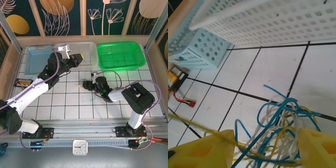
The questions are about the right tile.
closer: the surface at column 212, row 128 or the surface at column 195, row 53	The surface at column 212, row 128.
farthest of the surface at column 285, row 21 and the surface at column 200, row 120	The surface at column 200, row 120.
nearer item, the surface at column 212, row 43 vs the surface at column 310, row 153	The surface at column 310, row 153.
the surface at column 191, row 56 z distance from camera	323 millimetres.
